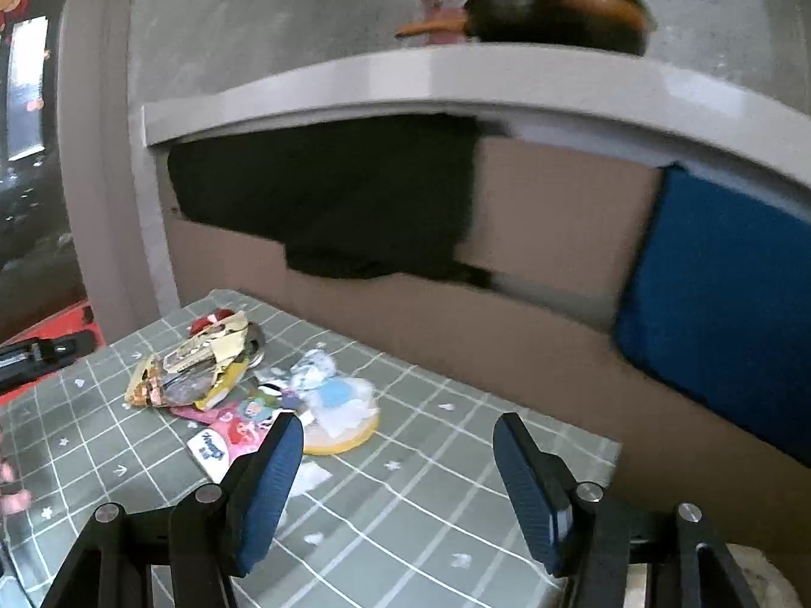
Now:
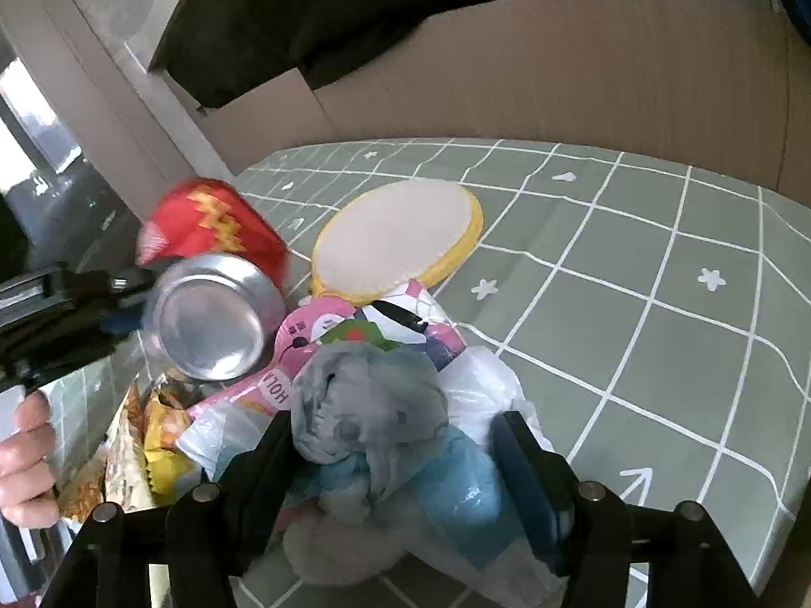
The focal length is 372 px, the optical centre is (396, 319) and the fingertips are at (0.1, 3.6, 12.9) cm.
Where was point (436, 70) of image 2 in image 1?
[386, 306]
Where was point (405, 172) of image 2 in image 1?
[344, 371]
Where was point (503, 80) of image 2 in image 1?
[427, 331]
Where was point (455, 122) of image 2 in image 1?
[384, 342]
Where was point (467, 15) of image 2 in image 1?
[422, 282]
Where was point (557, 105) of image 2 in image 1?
[458, 355]
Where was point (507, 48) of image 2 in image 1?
[437, 314]
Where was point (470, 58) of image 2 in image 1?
[411, 310]
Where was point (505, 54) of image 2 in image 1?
[434, 317]
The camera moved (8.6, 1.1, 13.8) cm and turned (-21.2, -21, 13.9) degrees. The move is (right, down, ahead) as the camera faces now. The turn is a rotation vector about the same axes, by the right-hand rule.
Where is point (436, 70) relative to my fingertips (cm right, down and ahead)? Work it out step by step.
In image 1: (386, 306)
Lens distortion: too large to triangulate
Estimated depth ≈ 24.3 cm
Right of the camera ≈ 3.2 cm
Down from the camera ≈ -19.6 cm
Offset = (right, down, depth) - fingertips = (3.2, -19.6, 24.3) - (0.1, 3.6, 12.9) = (3.1, -23.2, 11.4) cm
Between the fingers? no
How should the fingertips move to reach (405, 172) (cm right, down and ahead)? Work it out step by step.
In image 1: (344, 371)
Lens distortion: small
With the camera's turn undone = (344, 371) rotated by (21.2, 21, -13.9) degrees = (480, 225)
Parallax in x = 480 - 405 = 75 px
Pixels from centre = 480 - 396 = 84 px
Depth = (focal length · move right - pixels from centre · move ahead) / parallax = (372 · 8.6 - 84 · 13.8) / 75 = (3199.2 - 1159.2) / 75 = 2040 / 75 = 27.2 cm
Right of the camera ≈ 0.7 cm
Down from the camera ≈ -11.4 cm
Offset = (right, down, depth) - fingertips = (0.7, -11.4, 27.2) - (0.1, 3.6, 12.9) = (0.6, -15.0, 14.3) cm
Between the fingers? no
